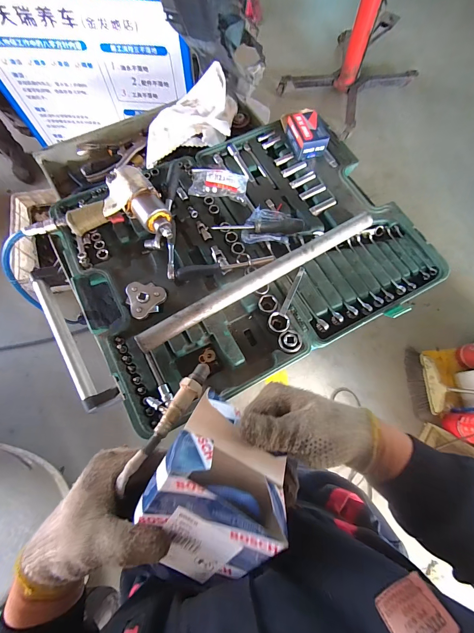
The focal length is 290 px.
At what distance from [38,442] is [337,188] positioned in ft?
5.881

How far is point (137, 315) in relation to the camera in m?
0.541

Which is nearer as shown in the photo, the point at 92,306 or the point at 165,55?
the point at 92,306

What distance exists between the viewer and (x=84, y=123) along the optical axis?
1.340 meters

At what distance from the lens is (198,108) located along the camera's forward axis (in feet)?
2.623

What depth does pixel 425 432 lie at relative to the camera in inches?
55.34

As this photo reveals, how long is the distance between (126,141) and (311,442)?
0.969 metres

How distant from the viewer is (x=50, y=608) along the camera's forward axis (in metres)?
0.254

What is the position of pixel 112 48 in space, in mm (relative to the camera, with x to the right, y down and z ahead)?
(-458, -988, 1060)

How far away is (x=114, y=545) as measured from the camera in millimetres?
227

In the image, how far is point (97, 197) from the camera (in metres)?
0.634

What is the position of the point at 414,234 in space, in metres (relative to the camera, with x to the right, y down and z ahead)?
(0.386, -0.179, 0.626)

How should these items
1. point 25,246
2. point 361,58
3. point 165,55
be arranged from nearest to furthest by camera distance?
point 165,55 < point 25,246 < point 361,58

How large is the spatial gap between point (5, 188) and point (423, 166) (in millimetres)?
2758

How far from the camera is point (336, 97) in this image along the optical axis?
2058 mm

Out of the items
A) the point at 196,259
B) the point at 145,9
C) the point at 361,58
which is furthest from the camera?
the point at 361,58

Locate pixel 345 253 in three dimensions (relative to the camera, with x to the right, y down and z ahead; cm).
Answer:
(23.4, -13.5, 61.7)

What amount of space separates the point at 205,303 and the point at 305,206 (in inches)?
13.79

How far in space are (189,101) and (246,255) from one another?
0.563 m

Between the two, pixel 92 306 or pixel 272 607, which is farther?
pixel 92 306

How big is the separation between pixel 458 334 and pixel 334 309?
4.668 feet

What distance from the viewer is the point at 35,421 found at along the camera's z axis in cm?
149.7

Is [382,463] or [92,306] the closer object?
[382,463]
